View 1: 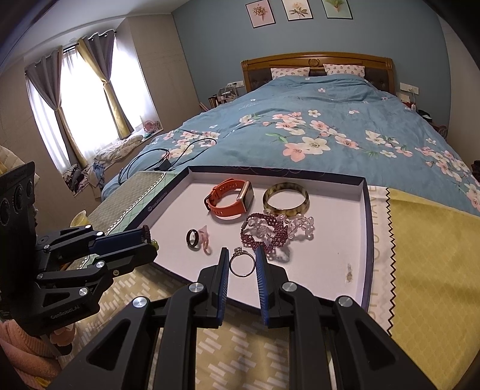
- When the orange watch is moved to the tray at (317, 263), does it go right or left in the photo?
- Right.
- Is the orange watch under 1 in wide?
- No.
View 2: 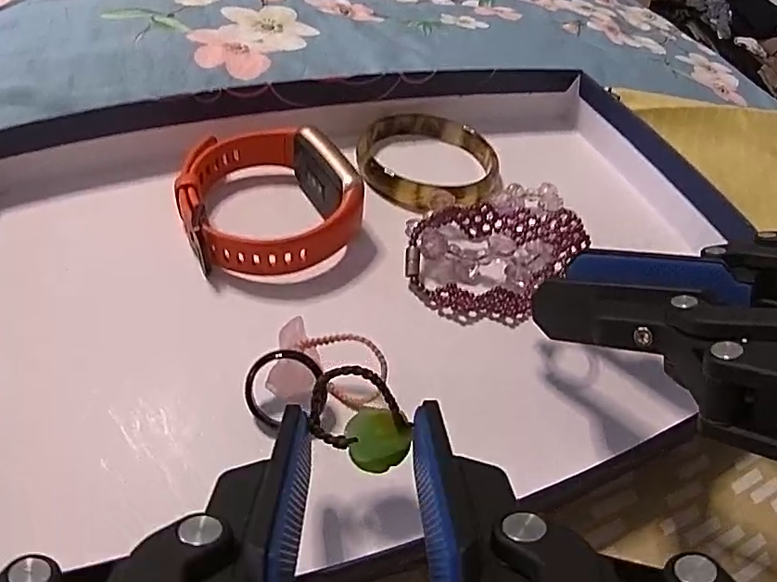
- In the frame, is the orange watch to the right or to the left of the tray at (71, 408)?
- Right.
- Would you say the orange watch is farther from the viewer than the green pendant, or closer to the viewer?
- Farther.
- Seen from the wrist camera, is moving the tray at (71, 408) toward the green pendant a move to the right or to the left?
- Right.
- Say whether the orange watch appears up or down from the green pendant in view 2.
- Up.
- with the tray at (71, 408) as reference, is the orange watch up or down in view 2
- Up.
